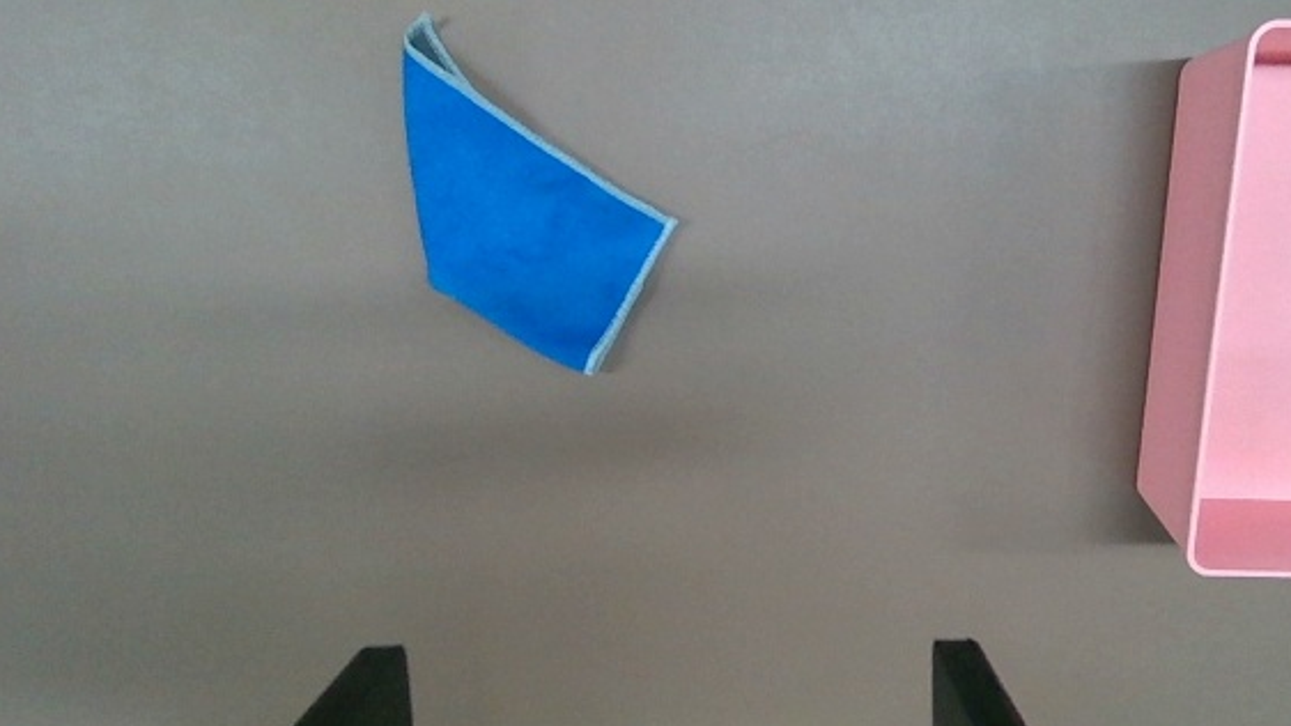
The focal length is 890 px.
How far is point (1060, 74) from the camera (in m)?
0.574
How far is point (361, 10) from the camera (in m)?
0.586
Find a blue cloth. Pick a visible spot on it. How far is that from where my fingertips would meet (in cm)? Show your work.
Where the fingertips would meet: at (675, 655), depth ≈ 16.4 cm
Blue cloth: at (547, 249), depth ≈ 60.5 cm
Forward = object depth − fingertip depth = 60.5 − 16.4 = 44.1 cm
Right of the fingertips ≈ -11.6 cm
Down from the fingertips ≈ -11.6 cm
Straight-line distance = √(forward² + right² + down²) = √(44.1² + (-11.6)² + (-11.6)²) = 47.1 cm
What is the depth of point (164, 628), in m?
0.688
